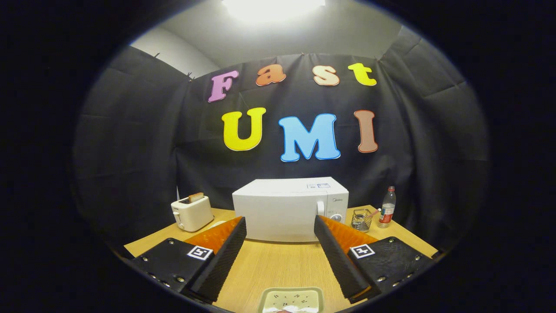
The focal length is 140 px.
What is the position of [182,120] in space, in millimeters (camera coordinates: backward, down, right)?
(-892, -382, -803)

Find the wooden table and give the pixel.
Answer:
[278, 269]

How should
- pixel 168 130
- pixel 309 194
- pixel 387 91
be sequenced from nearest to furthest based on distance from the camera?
pixel 309 194, pixel 387 91, pixel 168 130

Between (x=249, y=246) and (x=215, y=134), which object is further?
(x=215, y=134)

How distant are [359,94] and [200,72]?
1.992 meters

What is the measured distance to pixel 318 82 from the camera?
792mm

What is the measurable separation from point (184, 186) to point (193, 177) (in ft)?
0.431

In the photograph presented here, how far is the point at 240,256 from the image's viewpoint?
37.1 cm

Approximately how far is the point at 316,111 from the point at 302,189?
570mm

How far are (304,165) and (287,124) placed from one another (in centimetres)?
29.7

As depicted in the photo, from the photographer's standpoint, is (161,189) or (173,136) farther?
(173,136)

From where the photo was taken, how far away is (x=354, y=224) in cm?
50.3

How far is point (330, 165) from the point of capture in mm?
790

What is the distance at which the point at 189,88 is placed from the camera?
91.2cm

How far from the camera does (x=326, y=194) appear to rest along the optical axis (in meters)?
0.420

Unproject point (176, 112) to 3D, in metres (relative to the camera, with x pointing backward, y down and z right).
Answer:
(-0.830, -0.453, -0.843)

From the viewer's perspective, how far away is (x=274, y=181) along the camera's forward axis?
0.649 meters

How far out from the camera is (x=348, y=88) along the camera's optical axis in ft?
2.478
